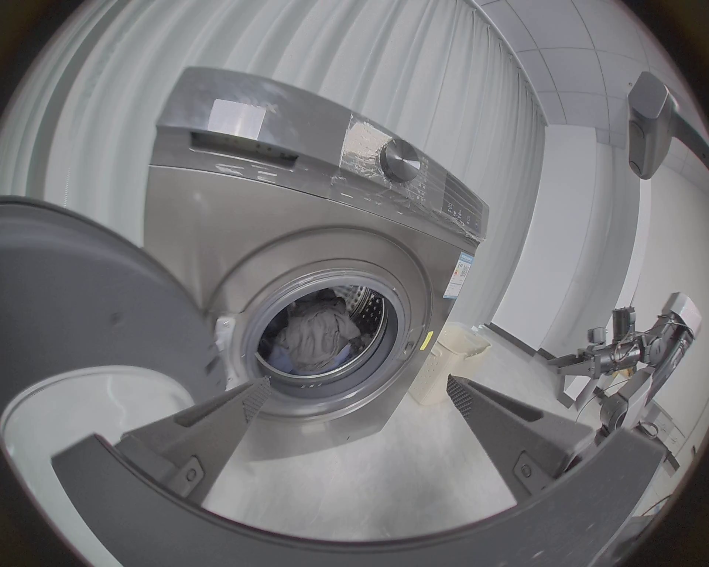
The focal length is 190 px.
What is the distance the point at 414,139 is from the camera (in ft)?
2.513

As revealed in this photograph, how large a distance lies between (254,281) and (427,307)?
1.135 feet

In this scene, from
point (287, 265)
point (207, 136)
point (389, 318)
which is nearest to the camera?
point (207, 136)

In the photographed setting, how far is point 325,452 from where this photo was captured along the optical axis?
1.674 feet

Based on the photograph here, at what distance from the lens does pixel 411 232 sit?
0.972 feet

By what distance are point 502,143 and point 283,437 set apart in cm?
213.2

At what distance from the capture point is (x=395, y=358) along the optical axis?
43.5cm

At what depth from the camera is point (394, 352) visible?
1.386 feet

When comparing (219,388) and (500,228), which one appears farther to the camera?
(500,228)

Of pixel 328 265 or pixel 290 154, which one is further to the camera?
pixel 328 265

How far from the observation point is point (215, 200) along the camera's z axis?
17.1 centimetres

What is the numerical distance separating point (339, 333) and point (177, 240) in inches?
16.86

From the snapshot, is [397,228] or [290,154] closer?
[290,154]

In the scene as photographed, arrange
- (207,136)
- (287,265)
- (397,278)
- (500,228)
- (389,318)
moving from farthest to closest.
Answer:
(500,228) → (389,318) → (397,278) → (287,265) → (207,136)

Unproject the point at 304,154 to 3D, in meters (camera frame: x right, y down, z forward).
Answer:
(-0.053, -0.141, 0.182)

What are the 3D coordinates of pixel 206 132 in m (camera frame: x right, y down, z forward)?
(-0.147, -0.152, 0.131)

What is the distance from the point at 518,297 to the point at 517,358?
2.541ft

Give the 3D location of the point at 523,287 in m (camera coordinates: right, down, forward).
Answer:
(2.058, 0.046, 1.834)

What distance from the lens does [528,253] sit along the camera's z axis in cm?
179.2

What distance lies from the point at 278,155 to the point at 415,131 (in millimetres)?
910

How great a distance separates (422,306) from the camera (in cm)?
40.0

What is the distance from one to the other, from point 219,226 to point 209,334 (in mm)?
120

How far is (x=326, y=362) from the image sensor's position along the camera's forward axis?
478mm
